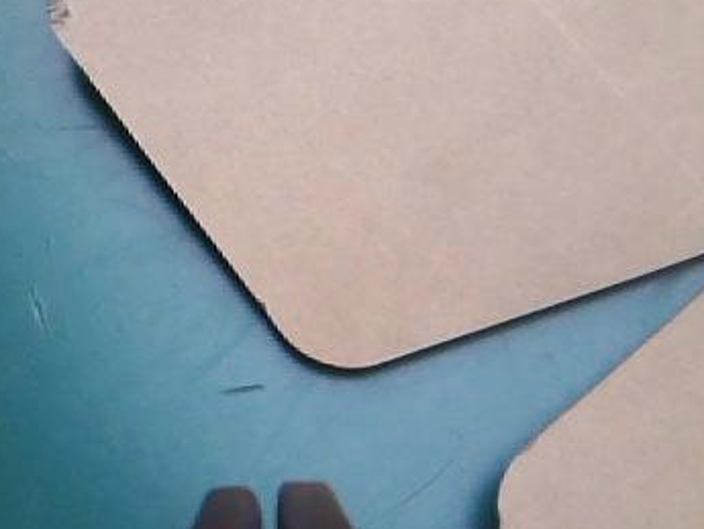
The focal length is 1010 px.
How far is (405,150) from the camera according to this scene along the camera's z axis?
24.5 centimetres

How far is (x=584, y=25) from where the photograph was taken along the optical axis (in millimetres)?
259

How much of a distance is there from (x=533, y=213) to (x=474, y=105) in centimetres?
3.1

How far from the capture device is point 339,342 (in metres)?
0.227

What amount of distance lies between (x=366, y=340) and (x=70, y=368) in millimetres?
67

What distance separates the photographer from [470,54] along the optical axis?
25.5cm

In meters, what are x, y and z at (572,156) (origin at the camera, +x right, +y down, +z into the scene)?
(0.052, -0.026, 0.247)

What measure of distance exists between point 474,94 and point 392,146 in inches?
0.96

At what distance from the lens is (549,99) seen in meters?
0.251

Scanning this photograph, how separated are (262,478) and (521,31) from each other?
0.418 ft

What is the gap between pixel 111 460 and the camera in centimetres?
21.5

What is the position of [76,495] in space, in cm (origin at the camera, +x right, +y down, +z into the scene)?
(-5.9, 5.0, 21.2)

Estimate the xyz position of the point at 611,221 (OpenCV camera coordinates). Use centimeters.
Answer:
(6.0, -1.0, 24.1)

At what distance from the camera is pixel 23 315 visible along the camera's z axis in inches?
8.86

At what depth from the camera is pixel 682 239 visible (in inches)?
9.49

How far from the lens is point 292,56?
0.251 metres

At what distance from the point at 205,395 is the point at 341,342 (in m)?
0.033
